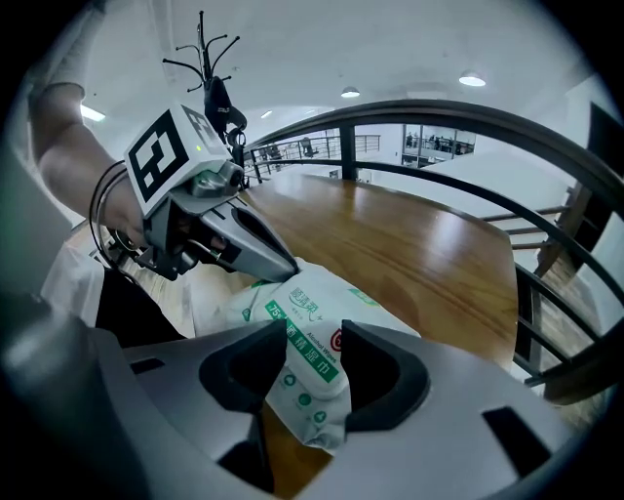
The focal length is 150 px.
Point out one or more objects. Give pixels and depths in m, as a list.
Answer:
- wet wipes pack [310,321]: 0.115 m

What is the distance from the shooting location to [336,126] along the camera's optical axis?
1.794 ft

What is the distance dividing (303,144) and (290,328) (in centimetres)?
605.0

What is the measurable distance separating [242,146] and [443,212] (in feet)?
5.202

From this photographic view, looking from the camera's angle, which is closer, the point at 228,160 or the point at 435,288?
the point at 228,160

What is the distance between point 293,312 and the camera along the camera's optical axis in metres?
0.123

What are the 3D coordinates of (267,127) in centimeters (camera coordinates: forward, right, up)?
(420.6, -158.7, 435.4)

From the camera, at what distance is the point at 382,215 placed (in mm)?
316

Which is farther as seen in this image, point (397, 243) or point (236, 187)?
point (397, 243)

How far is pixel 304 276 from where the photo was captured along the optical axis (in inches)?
6.00

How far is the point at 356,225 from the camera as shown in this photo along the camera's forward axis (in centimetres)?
30.0

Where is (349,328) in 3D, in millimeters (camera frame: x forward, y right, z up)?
(89, 24, -50)

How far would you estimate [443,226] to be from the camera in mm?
257

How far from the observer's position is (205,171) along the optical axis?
0.341 feet

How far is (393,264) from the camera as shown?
20.6 cm

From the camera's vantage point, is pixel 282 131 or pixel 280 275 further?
pixel 282 131

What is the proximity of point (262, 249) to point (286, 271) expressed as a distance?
3.4 centimetres
